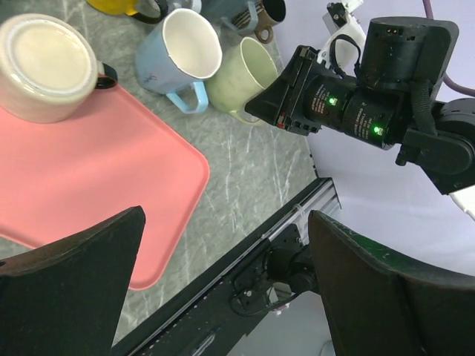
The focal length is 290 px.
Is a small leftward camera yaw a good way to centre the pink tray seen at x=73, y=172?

yes

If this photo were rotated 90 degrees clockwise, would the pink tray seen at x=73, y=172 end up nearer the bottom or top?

top

